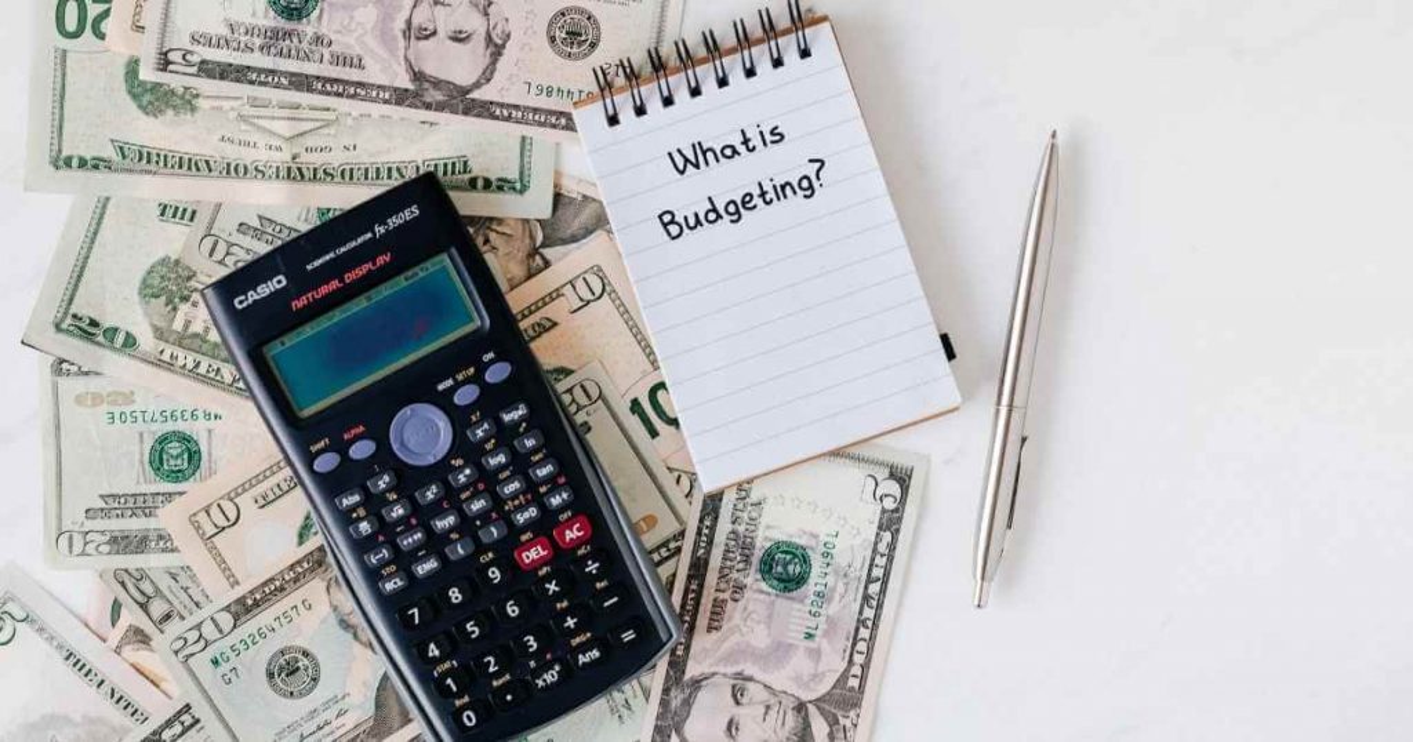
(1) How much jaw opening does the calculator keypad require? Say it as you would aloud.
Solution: Three inches
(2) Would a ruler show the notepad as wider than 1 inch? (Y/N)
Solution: Y
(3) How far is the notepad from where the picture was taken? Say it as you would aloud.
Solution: Twenty-three inches
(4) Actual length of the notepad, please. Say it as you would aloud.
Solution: Five inches
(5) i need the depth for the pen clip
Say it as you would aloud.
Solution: Twenty-three inches
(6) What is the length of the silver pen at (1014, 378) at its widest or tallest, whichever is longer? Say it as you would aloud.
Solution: Six inches
